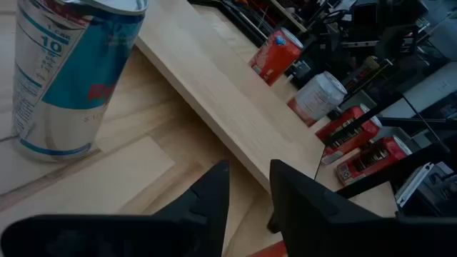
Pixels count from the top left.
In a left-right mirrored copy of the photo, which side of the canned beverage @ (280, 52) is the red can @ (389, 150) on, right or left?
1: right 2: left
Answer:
2
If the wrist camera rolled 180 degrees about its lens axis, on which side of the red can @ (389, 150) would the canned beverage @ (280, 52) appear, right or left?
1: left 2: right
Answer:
2
